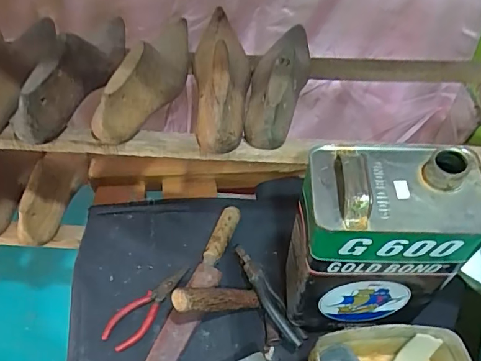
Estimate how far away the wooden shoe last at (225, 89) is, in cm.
56.4
